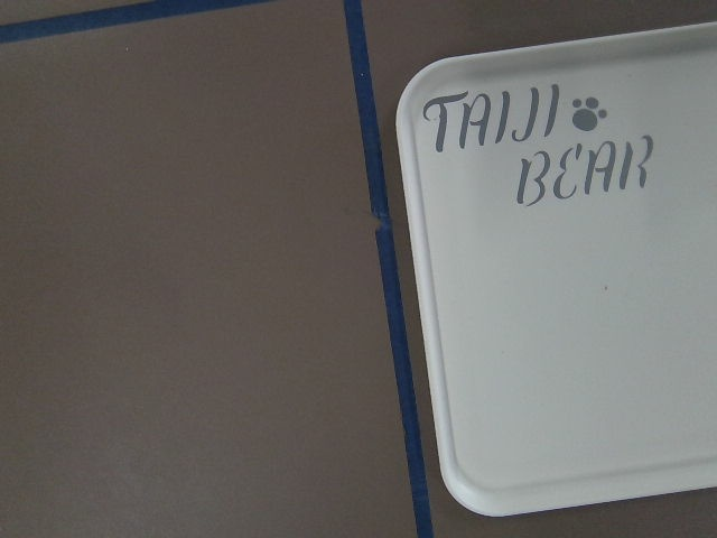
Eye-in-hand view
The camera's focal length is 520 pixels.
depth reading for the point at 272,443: 320 mm.
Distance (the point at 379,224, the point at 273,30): 126 mm.
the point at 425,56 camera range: 298 mm.
